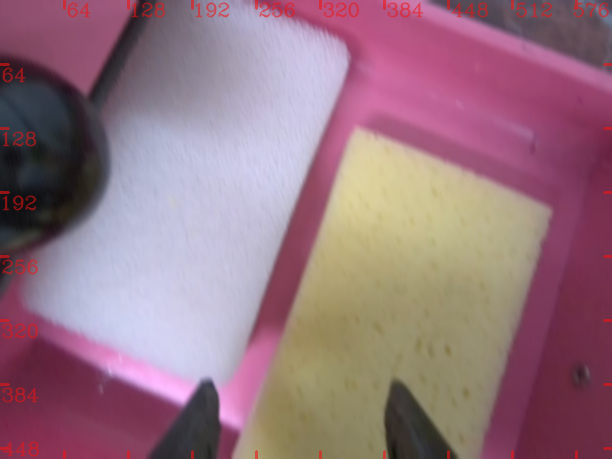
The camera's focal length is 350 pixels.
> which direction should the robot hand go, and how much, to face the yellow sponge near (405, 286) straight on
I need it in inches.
Right 1.4 inches, then up 0.4 inches
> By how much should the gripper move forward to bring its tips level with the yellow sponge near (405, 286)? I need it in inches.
Around 1.2 inches
